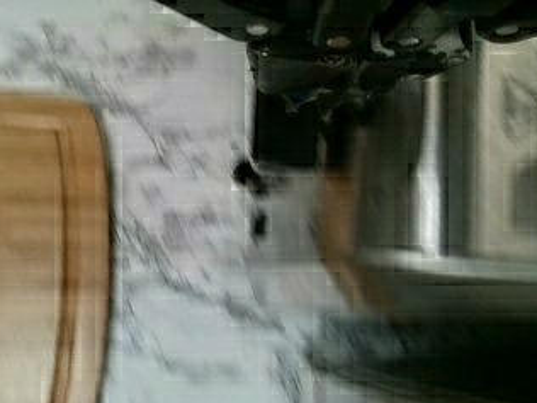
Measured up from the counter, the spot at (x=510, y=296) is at 18 cm.
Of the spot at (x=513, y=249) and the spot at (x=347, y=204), the spot at (x=513, y=249) is higher.
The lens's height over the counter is 34 cm.
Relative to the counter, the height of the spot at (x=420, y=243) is 17 cm.
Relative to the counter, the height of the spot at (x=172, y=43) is 0 cm.
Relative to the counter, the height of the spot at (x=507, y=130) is 19 cm.
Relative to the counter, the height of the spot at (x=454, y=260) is 18 cm.
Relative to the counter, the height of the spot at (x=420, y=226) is 17 cm.
